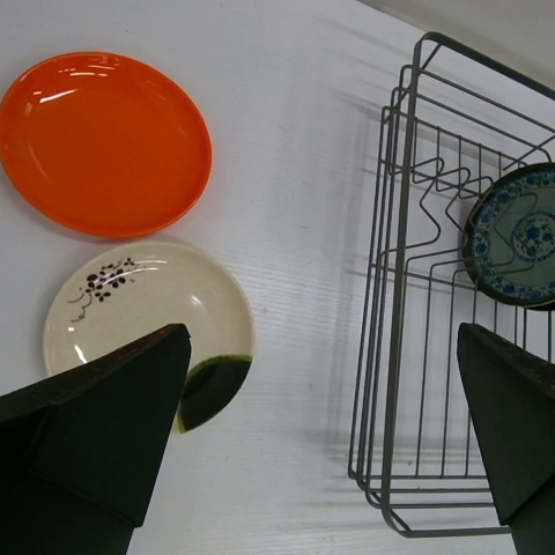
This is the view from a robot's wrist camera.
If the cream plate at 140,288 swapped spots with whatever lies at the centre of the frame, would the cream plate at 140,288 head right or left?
right
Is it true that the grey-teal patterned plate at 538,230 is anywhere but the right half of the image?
no
